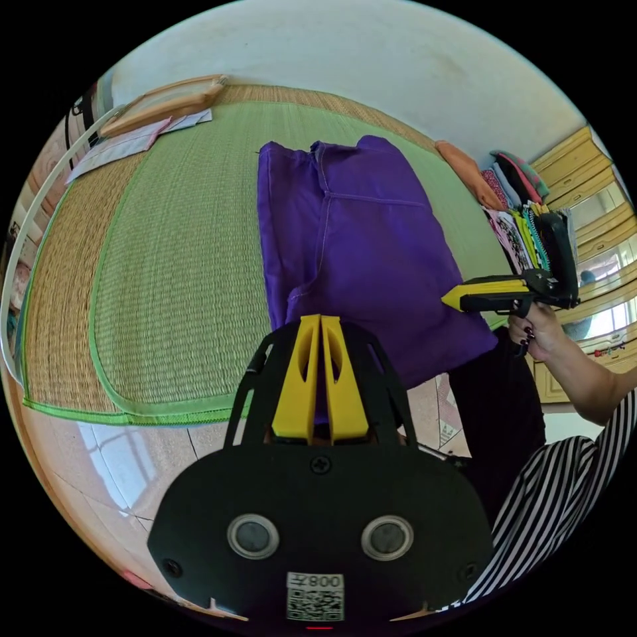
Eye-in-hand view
(1) Report the depth value at the green woven mat at (x=179, y=265). In centimetres, please.
Solution: 26.2 cm
